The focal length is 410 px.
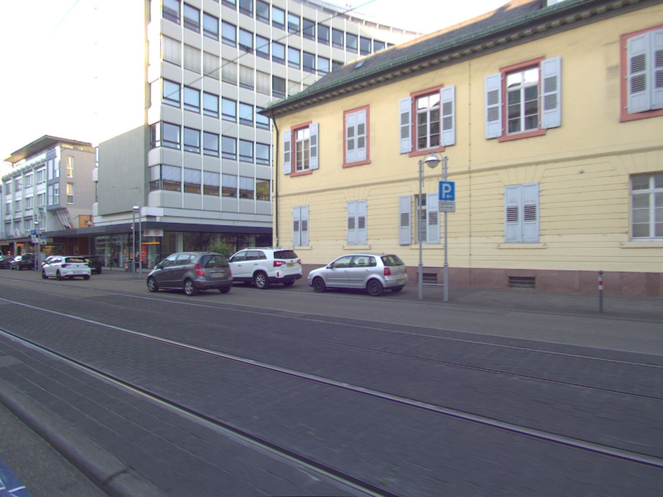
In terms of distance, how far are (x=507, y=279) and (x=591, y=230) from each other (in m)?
2.97

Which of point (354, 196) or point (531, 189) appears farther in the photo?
point (354, 196)

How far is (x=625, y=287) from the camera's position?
42.8 ft

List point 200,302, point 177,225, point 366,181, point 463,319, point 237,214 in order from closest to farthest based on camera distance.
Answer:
point 463,319 → point 200,302 → point 366,181 → point 177,225 → point 237,214

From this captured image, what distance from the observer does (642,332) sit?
788 cm

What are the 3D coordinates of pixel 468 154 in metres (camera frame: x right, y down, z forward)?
(5.19, -3.47, 15.99)

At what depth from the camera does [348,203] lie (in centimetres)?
1937

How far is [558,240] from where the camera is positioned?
14178mm

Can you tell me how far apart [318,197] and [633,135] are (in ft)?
40.7

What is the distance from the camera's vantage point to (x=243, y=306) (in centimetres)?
1123

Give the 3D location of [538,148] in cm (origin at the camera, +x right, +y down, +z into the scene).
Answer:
(707, -334, 1453)

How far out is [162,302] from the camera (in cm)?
1187

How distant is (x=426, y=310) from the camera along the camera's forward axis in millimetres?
11043

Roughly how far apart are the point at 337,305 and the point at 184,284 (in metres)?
6.15

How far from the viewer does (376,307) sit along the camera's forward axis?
38.7ft

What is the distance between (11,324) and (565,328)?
11.1 meters

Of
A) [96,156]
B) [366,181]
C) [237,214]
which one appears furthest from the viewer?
[96,156]

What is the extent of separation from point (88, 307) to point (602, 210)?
15.4m

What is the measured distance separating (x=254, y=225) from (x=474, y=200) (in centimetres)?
2459

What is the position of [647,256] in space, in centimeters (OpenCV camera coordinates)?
(934, 23, 1273)

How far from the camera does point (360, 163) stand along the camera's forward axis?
18979mm

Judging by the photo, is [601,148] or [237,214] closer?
[601,148]

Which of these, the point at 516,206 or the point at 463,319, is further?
the point at 516,206
